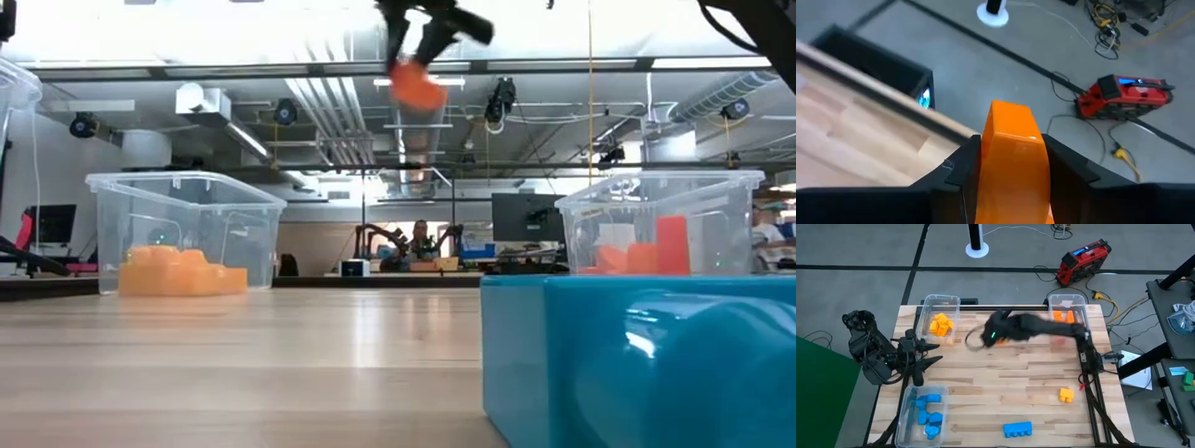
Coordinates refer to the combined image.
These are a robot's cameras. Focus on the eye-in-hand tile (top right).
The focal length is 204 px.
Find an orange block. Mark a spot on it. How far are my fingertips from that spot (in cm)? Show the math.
Where the fingertips would meet: at (1014, 145), depth ≈ 10.9 cm
Orange block: at (1014, 156), depth ≈ 8.5 cm
Forward = object depth - fingertip depth = 8.5 - 10.9 = -2.4 cm
Right of the fingertips ≈ -0.2 cm
Down from the fingertips ≈ 0.1 cm
Distance = sqrt(forward^2 + right^2 + down^2) = sqrt((-2.4)^2 + (-0.2)^2 + 0.1^2) = 2.4 cm
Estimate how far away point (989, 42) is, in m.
1.71
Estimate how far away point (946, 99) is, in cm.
139.2
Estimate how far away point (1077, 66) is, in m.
1.82
